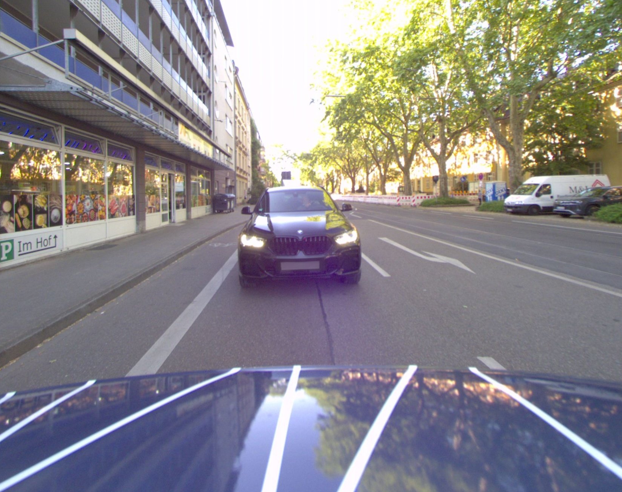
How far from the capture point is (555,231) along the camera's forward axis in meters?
13.2

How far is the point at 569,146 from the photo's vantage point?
30.0m

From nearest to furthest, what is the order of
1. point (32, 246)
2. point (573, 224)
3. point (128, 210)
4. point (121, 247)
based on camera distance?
point (32, 246) → point (121, 247) → point (128, 210) → point (573, 224)

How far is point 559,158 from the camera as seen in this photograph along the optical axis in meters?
30.6

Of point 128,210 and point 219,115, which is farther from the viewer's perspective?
point 219,115

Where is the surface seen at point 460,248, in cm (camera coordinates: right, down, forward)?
(423, 0, 1008)

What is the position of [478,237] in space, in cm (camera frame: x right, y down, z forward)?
(566, -37, 1200)

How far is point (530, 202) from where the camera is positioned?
67.2 ft

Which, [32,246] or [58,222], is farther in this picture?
[58,222]

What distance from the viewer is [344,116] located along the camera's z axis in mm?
35523

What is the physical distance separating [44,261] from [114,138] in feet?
13.5

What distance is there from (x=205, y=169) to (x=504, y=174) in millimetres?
37795

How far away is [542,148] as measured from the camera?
32.6 metres

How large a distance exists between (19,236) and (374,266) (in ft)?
23.6

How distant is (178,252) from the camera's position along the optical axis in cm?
939

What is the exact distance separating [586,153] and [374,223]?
27.3 meters

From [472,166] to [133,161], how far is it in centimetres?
4922

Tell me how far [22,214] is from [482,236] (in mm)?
13041

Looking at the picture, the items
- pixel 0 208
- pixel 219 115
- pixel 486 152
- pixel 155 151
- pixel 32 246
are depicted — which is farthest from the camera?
pixel 486 152

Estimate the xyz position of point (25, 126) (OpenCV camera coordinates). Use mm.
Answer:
(-5843, -2431, 6478)

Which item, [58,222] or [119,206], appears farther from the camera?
[119,206]

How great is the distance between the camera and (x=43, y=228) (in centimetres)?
706

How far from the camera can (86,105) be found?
5805 millimetres
